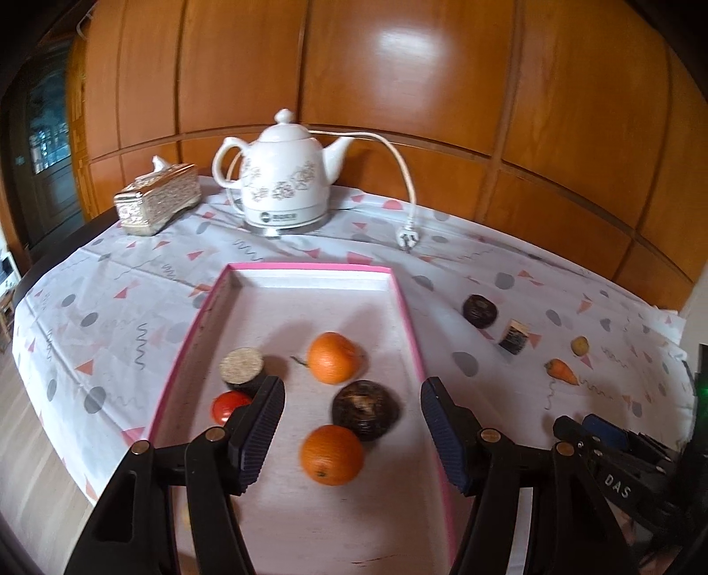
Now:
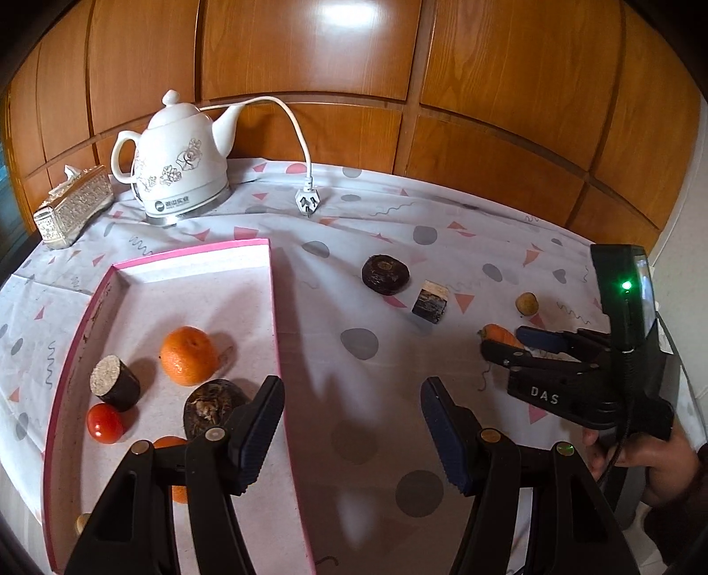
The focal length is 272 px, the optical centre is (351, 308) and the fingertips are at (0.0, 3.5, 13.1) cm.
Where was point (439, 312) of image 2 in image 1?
[520, 345]
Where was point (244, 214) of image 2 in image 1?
[351, 240]
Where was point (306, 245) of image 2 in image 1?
[414, 278]
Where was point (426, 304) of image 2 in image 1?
[513, 338]
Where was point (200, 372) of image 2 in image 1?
[349, 373]
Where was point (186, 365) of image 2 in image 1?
[340, 366]
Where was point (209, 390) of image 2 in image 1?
[360, 388]
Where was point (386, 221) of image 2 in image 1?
[472, 265]
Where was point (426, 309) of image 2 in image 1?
[512, 342]
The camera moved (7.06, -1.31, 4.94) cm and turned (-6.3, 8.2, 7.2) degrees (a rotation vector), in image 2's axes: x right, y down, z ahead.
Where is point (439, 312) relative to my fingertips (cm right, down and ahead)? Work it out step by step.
In image 1: (520, 345)
Lens distortion: too large to triangulate
Estimated depth ≈ 22.0 cm
Right of the camera ≈ 7.3 cm
Down from the camera ≈ 0.3 cm
From the fingertips = (right, down, depth) − fingertips = (7.3, 0.3, 22.0) − (0.0, 3.5, 13.1) = (7.3, -3.2, 8.9) cm
If I closed now, would that point be between the fingertips? no
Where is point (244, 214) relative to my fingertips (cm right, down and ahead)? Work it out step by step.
In image 1: (351, 240)
Lens distortion: too large to triangulate
Estimated depth ≈ 29.6 cm
Right of the camera ≈ -13.0 cm
Down from the camera ≈ -11.3 cm
From the fingertips = (right, down, depth) − fingertips = (-13.0, -11.3, 29.6) − (0.0, 3.5, 13.1) = (-13.0, -14.8, 16.5) cm
If I closed now, would that point be between the fingertips? no
